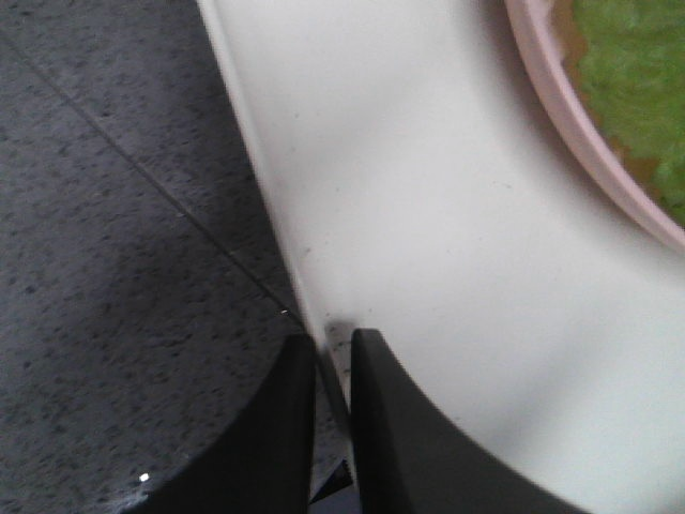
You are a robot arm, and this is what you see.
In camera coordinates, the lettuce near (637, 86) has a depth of 13.5 centimetres.
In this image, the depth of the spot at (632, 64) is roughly 13.4 centimetres.
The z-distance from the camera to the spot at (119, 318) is 21.8 centimetres.
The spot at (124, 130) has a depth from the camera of 22.6 centimetres.
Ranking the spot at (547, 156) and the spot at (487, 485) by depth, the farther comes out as the spot at (547, 156).
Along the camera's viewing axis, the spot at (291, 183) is 14.1 centimetres out.
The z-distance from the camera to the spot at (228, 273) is 22.4 centimetres.
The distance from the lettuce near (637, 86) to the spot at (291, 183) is 9.2 centimetres.
